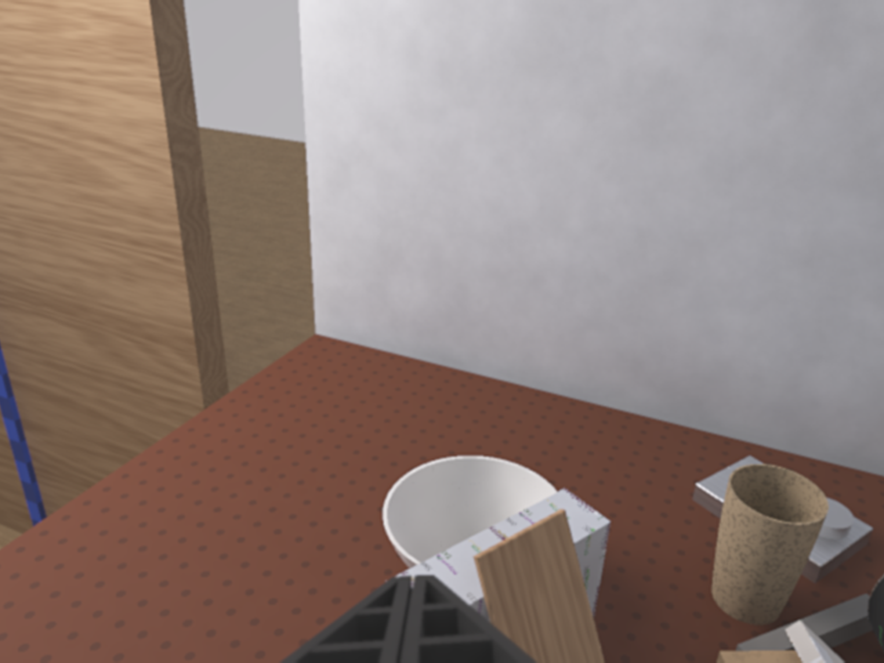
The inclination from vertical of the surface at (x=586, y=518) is 90°.
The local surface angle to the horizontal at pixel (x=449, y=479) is 65°.
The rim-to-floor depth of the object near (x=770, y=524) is 8.2 cm.
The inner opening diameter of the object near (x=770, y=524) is 5.4 cm.
